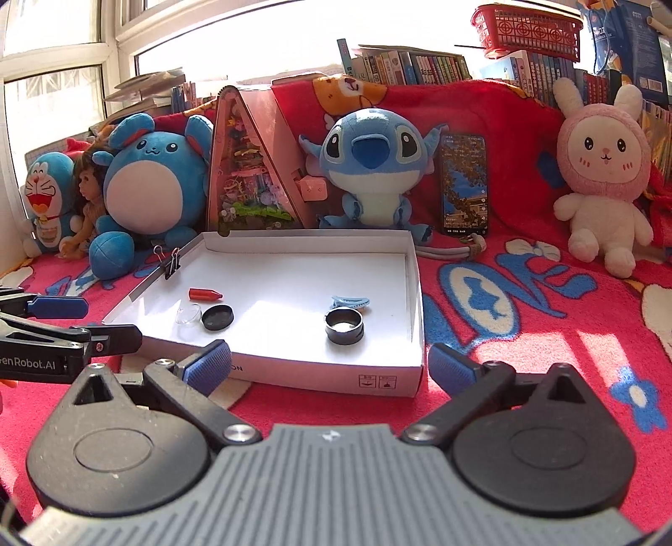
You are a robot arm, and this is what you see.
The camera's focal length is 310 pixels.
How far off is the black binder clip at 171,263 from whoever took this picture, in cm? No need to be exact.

approx. 36cm

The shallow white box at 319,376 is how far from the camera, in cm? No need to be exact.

approx. 21cm

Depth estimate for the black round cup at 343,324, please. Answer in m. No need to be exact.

approx. 0.28m

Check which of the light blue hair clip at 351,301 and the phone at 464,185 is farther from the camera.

the phone

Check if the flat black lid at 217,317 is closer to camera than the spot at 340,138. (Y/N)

Y

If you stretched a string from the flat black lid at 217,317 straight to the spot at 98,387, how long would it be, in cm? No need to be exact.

approx. 24cm

